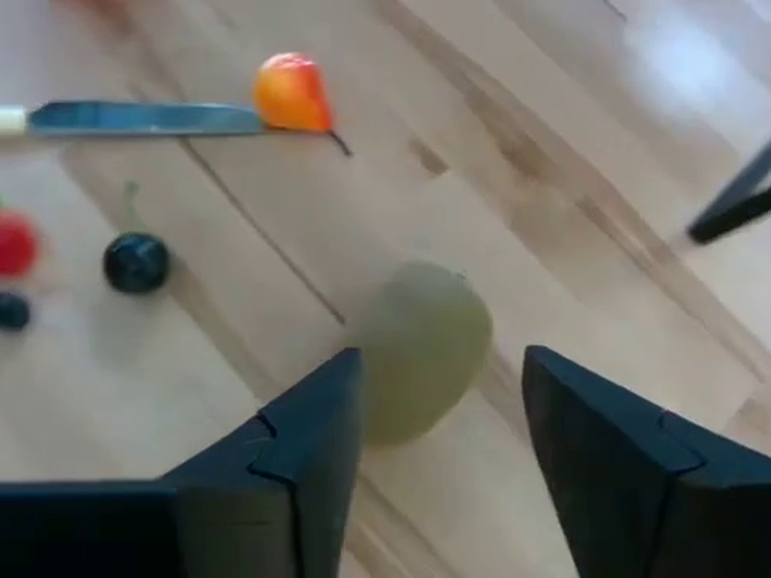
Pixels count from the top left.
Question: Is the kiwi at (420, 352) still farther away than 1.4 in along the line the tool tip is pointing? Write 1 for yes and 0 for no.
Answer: 1

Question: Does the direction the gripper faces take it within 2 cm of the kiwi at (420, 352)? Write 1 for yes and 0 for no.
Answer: 0

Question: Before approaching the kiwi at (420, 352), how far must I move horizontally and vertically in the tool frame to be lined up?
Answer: left 0.2 in, down 1.2 in

